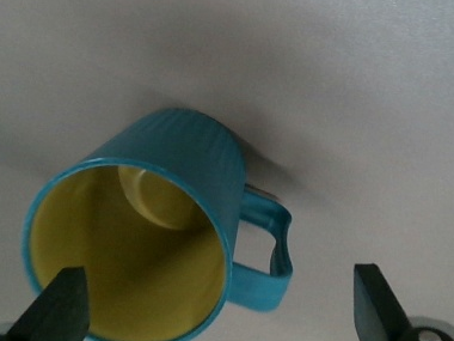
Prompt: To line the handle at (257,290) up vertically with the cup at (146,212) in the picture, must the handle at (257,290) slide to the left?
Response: yes

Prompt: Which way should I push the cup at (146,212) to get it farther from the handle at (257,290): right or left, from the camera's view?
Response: left

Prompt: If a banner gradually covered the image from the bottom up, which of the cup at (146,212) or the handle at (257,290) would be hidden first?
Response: the handle

